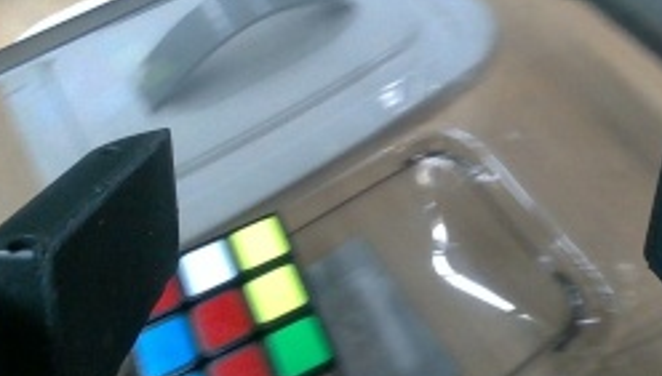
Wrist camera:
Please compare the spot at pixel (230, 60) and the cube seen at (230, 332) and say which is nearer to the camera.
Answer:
the cube seen at (230, 332)
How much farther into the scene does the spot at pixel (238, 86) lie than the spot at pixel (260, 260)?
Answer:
7.7 centimeters
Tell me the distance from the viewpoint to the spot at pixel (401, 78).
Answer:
30.1 centimeters
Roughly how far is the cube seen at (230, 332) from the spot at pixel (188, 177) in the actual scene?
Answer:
9.2 centimeters
